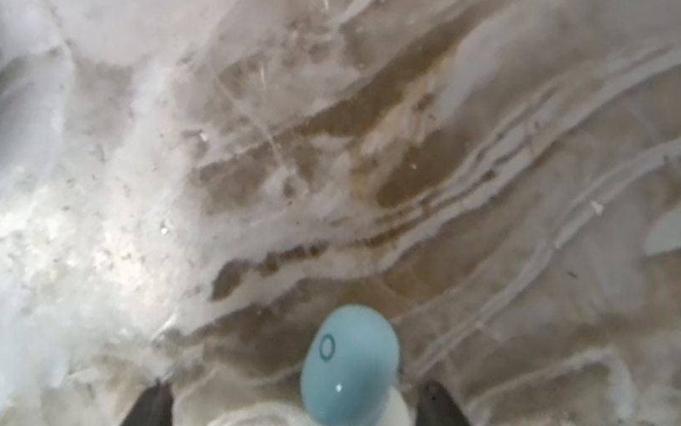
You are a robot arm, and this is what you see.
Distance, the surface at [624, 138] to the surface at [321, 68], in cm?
5.8 cm

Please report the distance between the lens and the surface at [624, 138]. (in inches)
4.3 in

